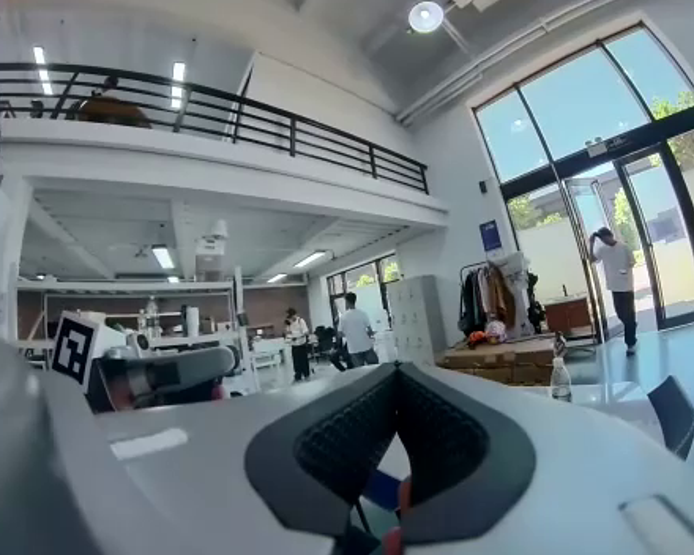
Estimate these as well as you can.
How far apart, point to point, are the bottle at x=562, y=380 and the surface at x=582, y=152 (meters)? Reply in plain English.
I get 3.65 meters.

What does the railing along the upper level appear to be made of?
The railing appears to be made of dark-painted metal.

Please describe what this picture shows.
The picture shows a spacious, high-ceilinged workspace with a mezzanine, several people, a rack of clothes and a tall glass entrance, seen past a dark gripper in the foreground.

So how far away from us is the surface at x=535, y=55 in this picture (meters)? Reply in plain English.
The depth is 1.99 meters.

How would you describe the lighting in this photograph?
Bright daylight with ceiling lights.

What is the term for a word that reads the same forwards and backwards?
Such a word is called a palindrome.

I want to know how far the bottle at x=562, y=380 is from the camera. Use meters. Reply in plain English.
Close to 0.52 meters.

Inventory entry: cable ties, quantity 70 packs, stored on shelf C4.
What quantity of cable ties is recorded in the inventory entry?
The recorded quantity of cable ties is 70 packs.

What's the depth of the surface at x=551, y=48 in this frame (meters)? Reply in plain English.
Its depth is about 1.75 meters.

